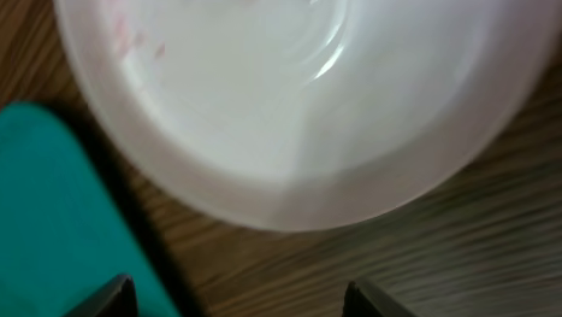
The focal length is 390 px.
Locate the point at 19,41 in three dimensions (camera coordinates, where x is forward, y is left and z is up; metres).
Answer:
(0.220, 0.159, 0.072)

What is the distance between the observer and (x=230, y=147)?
176mm

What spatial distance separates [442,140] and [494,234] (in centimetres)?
5.0

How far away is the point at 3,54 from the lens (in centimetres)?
22.9

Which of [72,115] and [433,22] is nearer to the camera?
[433,22]

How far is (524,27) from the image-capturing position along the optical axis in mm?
124

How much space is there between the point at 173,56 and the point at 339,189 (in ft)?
0.307

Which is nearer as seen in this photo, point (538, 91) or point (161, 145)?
point (538, 91)

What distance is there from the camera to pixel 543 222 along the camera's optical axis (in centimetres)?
15.4

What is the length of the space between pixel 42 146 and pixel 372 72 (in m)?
0.210

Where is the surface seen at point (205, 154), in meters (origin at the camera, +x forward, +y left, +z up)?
(0.180, 0.036, 0.002)

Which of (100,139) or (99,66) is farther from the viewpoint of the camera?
(100,139)

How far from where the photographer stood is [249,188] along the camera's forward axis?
0.175 metres

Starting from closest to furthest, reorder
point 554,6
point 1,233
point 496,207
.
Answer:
point 554,6, point 496,207, point 1,233

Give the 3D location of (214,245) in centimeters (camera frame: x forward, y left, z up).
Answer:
(21.5, 3.7, -4.8)

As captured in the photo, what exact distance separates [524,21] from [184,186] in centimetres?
14.0

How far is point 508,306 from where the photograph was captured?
0.169 m

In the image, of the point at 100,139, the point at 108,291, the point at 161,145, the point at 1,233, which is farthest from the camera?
the point at 1,233

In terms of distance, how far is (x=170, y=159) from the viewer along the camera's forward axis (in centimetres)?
18.2

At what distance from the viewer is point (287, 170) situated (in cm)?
17.0

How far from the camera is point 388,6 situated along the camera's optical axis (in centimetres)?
13.8

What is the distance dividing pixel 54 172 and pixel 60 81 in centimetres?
6.3

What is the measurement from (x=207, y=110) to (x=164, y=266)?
0.114 metres
